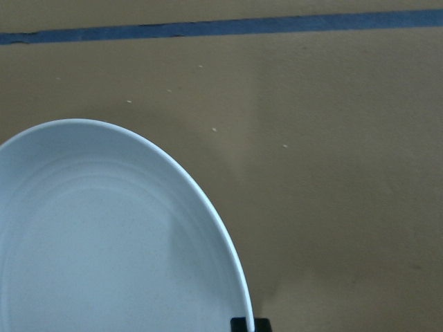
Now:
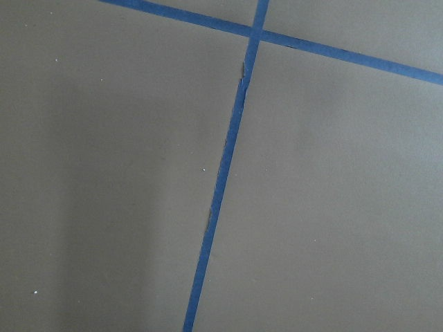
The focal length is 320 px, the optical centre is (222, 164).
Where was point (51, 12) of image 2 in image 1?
[204, 65]
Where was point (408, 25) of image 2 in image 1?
out of view
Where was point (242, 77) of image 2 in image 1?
out of view
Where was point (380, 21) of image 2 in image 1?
out of view
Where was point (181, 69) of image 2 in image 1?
[421, 103]
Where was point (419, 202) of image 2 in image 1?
out of view
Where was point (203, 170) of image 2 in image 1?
out of view
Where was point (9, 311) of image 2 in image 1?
out of view
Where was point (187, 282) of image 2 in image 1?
out of view
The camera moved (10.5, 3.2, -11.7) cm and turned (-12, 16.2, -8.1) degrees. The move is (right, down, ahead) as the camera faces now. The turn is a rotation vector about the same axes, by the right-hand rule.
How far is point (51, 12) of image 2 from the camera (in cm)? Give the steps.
Same point in image 1: (204, 65)
Lens distortion: small
Without the rotation = (204, 65) rotated by (12, -16.2, 8.1) degrees = (125, -32)
Parallax in x = 125 - 51 = 74 px
Pixels from centre = 125 - 222 = -97 px
Depth = (focal length · move right - pixels from centre · move ahead) / parallax = (320 · 10.5 - (-97) · (-11.7)) / 74 = (3360 - 1134.9) / 74 = 2225.1 / 74 = 30.1 cm
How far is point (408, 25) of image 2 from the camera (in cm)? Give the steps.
Same point in image 1: out of view, so can't triangulate
Depth by eye ≈ 31.6 cm
